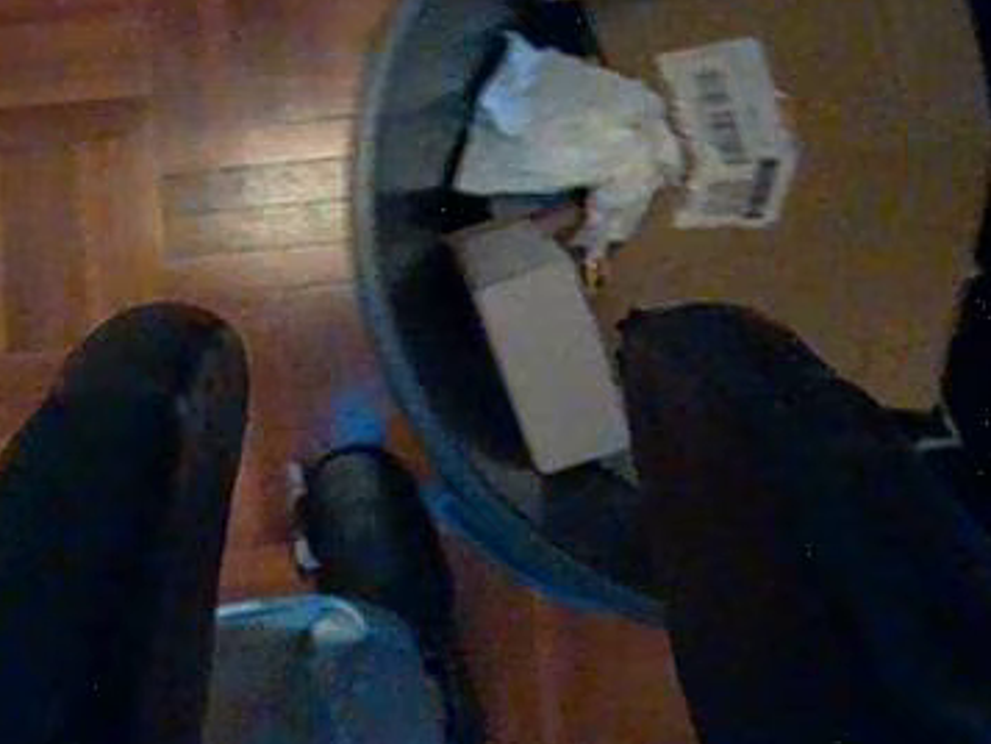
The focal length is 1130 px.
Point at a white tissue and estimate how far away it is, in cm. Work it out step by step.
Pixel: (559, 123)
Edge pixels: (474, 107), (658, 187)
Apparent size = √((658 - 474)² + (187 - 107)²) = 201 px
True size ≈ 8.5 cm
Distance from the camera = focal length · true size / apparent size = 1130 · 8.5 / 201 = 47.8 cm
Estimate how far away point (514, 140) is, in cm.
48.3
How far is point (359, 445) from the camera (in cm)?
64.9
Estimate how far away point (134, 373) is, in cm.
8.5
